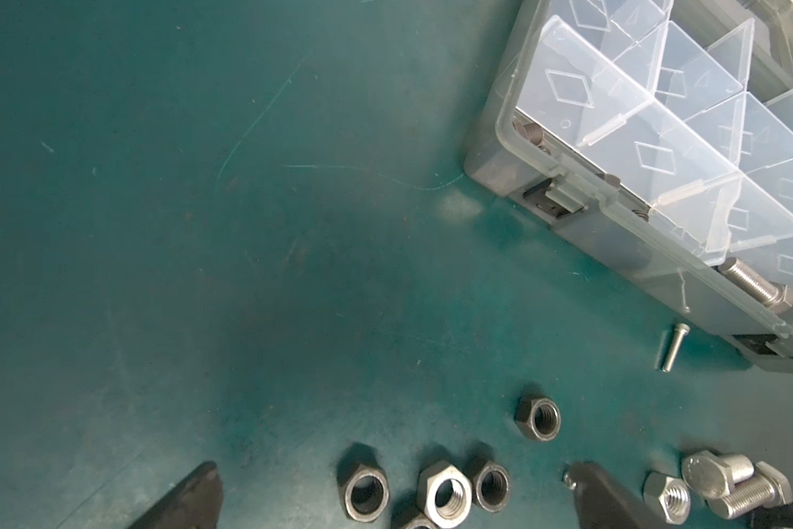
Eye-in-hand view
### How far ahead of the fingertips, in the direction they point, is the silver bolt @ column 681, row 330?
150 millimeters

### Looking at the gripper, is the silver nut @ column 442, row 479 off to its left or its right?
right

### Is the silver bolt @ column 681, row 330 further left than the gripper is?
nope

### How far ahead along the tool axis is the silver nut @ column 442, row 479 from the TCP?
51 millimeters

